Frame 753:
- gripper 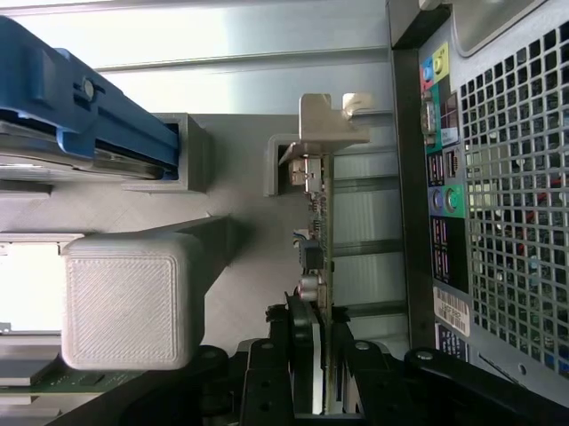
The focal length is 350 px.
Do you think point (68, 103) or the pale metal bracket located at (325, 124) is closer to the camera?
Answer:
Point (68, 103).
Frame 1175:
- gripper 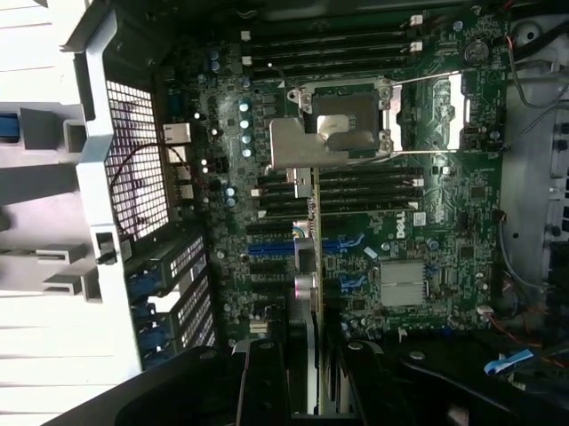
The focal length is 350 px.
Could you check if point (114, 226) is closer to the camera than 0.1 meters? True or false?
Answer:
False.
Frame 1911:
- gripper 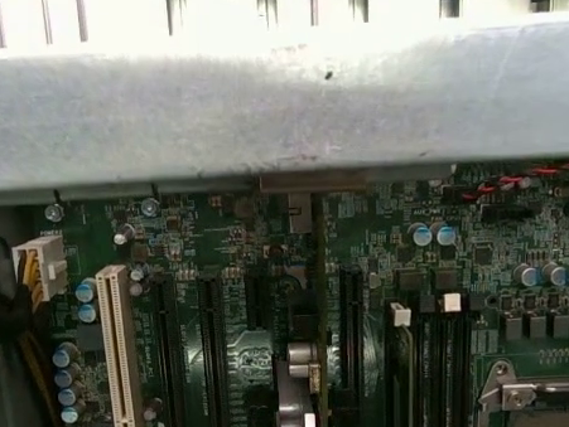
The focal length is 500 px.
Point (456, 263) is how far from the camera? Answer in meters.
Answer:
~0.217 meters.
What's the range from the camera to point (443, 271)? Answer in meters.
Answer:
~0.213 meters.
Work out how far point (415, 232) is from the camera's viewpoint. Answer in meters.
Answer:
~0.210 meters.
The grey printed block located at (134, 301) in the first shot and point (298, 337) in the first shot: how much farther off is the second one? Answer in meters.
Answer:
~0.058 meters.
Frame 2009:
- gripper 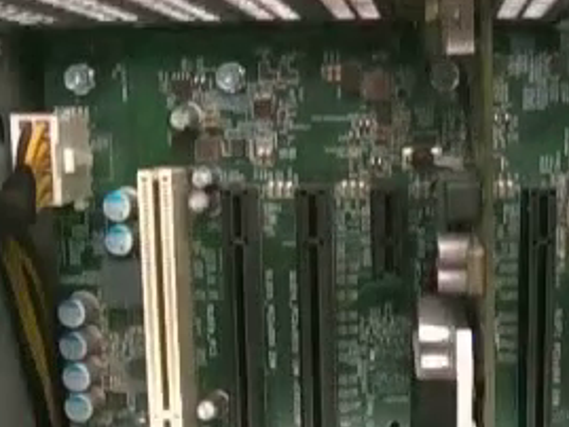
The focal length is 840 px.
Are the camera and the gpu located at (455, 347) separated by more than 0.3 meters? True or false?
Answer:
False.
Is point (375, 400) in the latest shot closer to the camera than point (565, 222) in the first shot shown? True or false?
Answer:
False.
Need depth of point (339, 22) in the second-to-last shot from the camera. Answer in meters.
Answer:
~0.221 meters.
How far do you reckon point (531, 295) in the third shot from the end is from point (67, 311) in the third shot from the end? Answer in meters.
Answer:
~0.503 meters.
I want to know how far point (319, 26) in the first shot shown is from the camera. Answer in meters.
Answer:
~0.213 meters.
